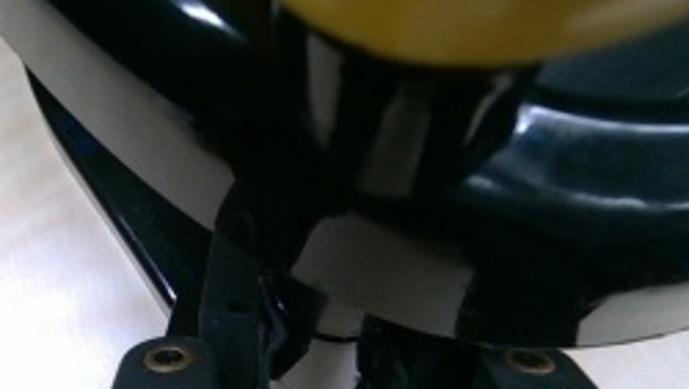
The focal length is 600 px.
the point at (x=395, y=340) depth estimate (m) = 0.082
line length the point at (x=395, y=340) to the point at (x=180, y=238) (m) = 0.068
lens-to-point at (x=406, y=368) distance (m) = 0.079
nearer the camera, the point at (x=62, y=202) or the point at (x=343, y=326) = point at (x=343, y=326)
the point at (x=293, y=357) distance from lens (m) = 0.089
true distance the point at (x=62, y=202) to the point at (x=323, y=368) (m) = 0.102
